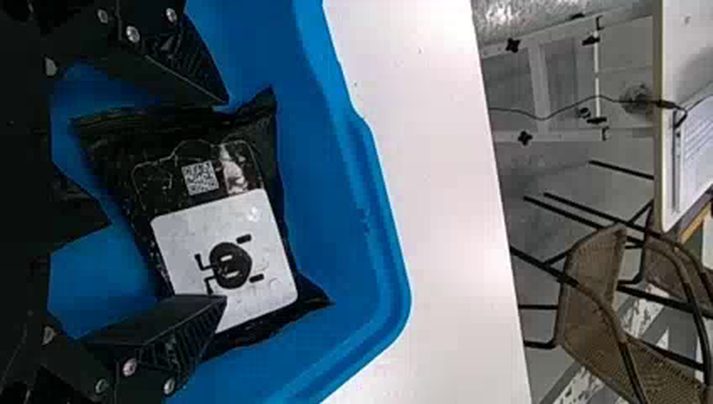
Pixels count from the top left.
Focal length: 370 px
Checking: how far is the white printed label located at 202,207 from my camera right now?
17.5 centimeters

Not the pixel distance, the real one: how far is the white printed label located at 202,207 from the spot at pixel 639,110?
138.0 centimeters

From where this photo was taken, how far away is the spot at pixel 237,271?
18.3 centimeters

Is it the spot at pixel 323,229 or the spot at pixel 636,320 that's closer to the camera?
the spot at pixel 323,229

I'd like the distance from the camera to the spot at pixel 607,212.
228.1 centimeters

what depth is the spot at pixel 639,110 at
112.6 centimeters

